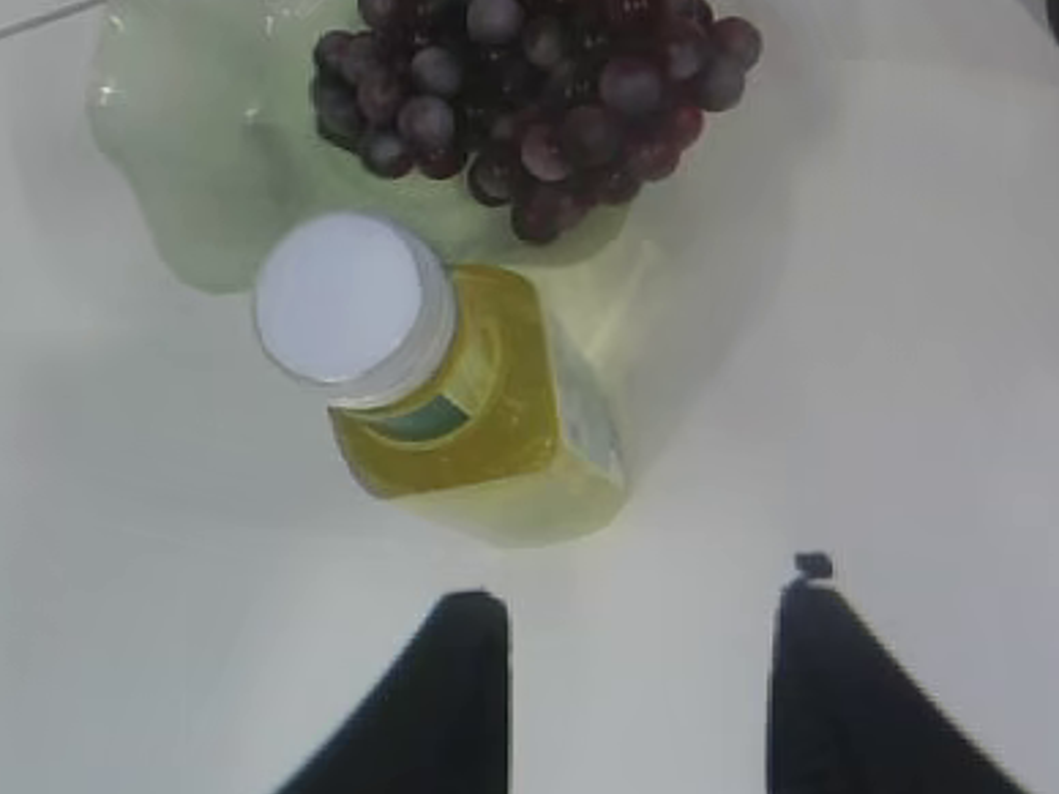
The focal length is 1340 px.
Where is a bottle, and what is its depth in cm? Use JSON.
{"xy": [468, 413], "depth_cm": 32.9}
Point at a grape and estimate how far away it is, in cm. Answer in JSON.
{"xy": [631, 88], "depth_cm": 40.1}
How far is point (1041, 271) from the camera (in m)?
0.464
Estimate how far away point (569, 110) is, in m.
0.409
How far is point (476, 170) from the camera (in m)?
0.452
